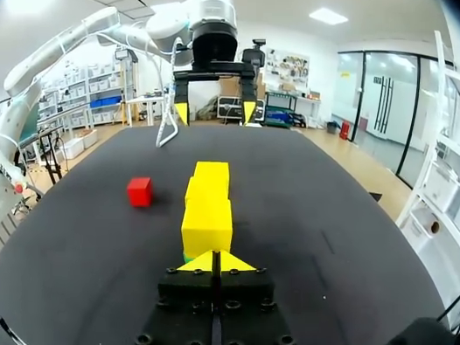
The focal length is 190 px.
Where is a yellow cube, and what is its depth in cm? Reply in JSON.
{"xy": [206, 230], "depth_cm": 10.0}
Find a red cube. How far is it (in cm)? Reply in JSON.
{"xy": [139, 189], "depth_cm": 23.9}
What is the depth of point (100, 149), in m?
0.436
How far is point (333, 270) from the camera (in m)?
0.166
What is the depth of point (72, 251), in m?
0.162
